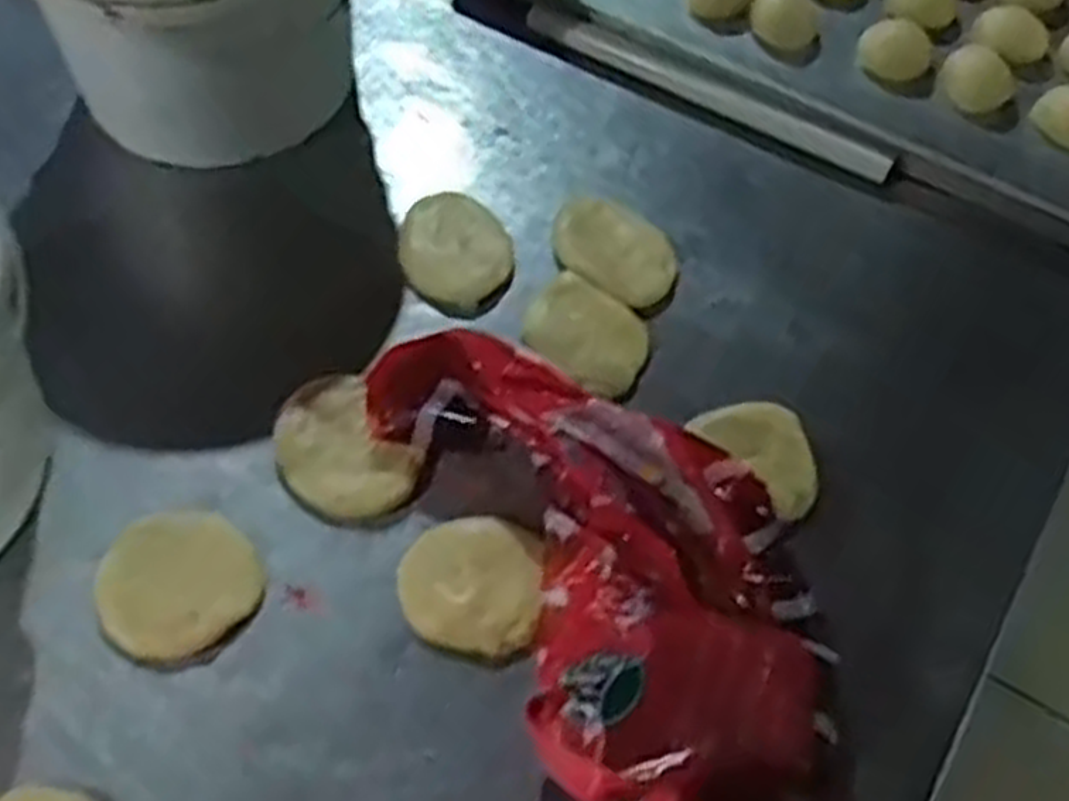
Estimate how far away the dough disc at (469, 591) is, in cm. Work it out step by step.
Edges: (395, 589), (542, 589)
Actual size ~ 7.6 cm
Apparent size = 542 - 395 = 147 px
Focal length ~ 1110 px
Distance from the camera = focal length * actual size / apparent size = 1110 * 7.6 / 147 = 57.4 cm
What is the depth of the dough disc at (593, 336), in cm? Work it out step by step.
Edges: (533, 300), (642, 372)
Actual size ~ 7.9 cm
Apparent size = sqrt((642 - 533)**2 + (372 - 300)**2) = 131 px
Distance from the camera = focal length * actual size / apparent size = 1110 * 7.9 / 131 = 66.9 cm
